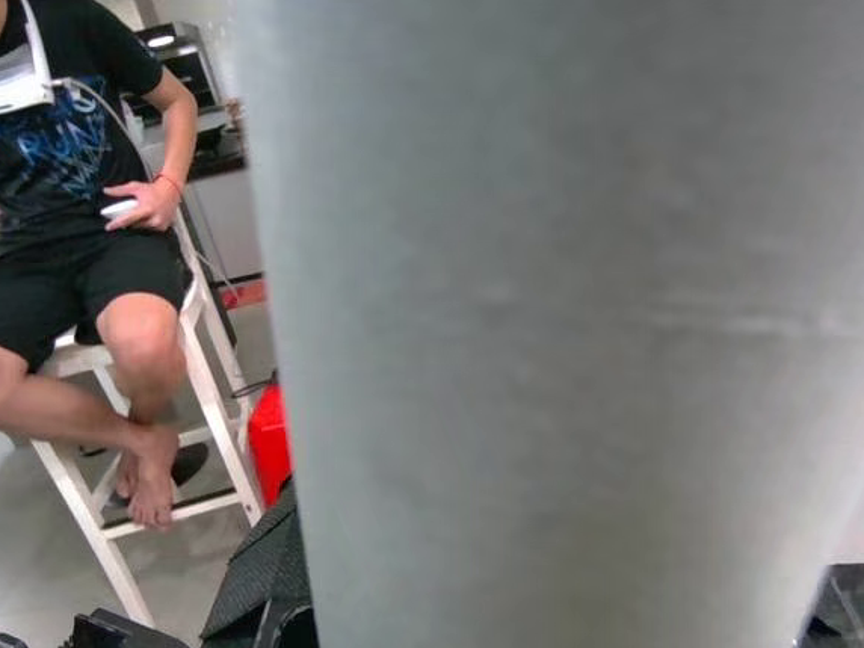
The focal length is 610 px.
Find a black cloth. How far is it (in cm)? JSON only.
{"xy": [49, 287], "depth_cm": 100.9}
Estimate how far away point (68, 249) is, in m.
1.037
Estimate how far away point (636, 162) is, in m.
0.040
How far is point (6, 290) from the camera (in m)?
0.976
